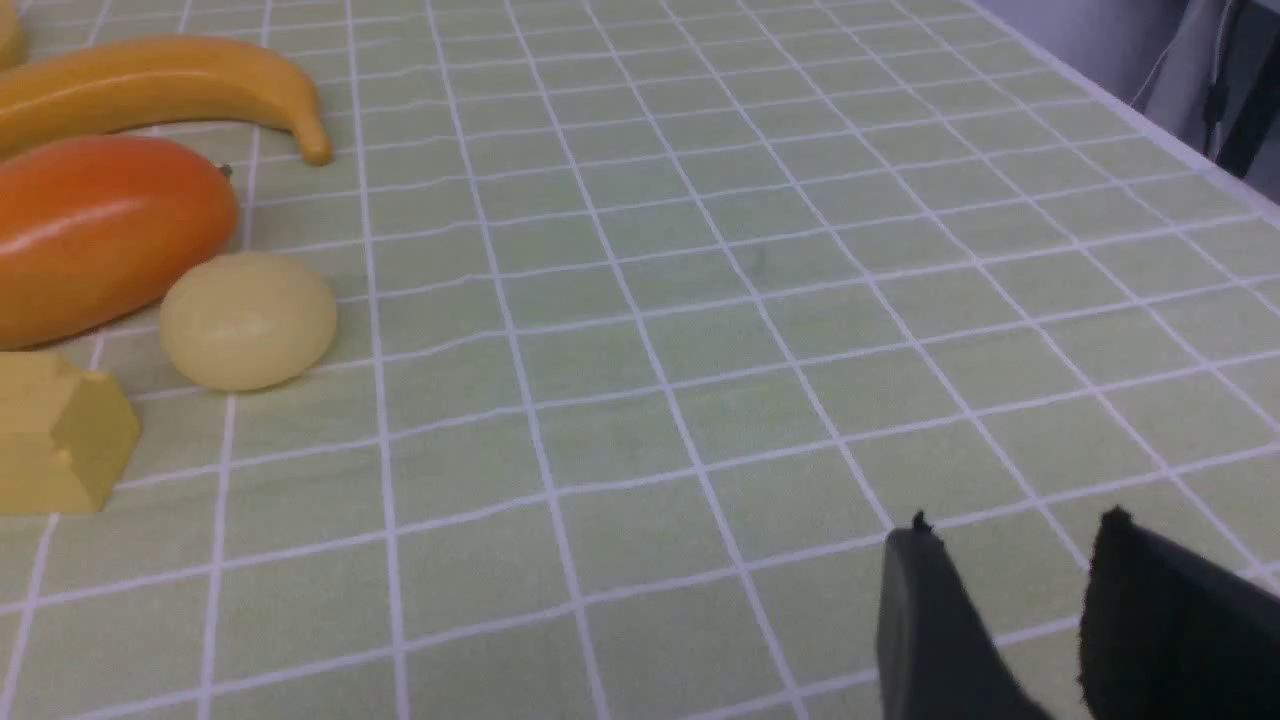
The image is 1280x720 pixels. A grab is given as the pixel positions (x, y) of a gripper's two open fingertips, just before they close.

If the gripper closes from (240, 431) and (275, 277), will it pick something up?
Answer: Yes

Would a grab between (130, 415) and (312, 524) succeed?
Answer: No

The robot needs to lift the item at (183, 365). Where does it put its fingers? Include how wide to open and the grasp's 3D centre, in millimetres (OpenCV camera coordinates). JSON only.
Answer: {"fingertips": [[154, 366], [360, 331]], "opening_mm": 67, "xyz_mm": [-139, -10, 316]}

